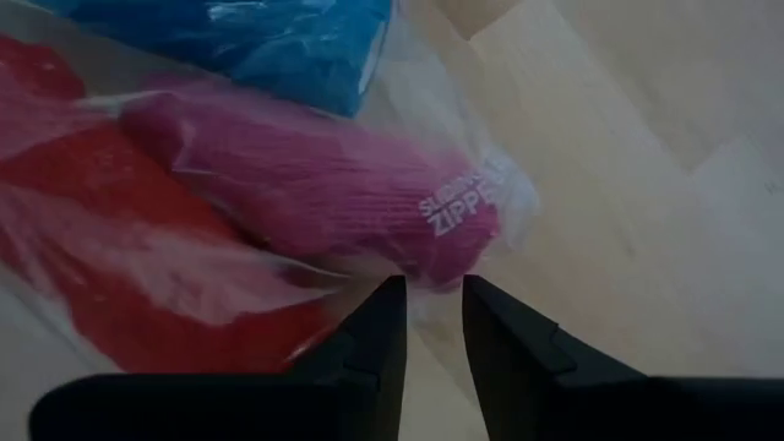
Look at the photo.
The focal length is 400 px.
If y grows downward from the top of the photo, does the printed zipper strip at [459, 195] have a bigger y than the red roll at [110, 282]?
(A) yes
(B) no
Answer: (B)
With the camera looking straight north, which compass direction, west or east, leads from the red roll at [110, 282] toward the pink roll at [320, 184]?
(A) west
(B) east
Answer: (B)
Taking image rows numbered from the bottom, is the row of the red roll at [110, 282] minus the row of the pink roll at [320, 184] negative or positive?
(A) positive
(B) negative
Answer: (B)
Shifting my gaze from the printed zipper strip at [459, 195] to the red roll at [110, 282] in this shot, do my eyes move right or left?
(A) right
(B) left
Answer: (B)
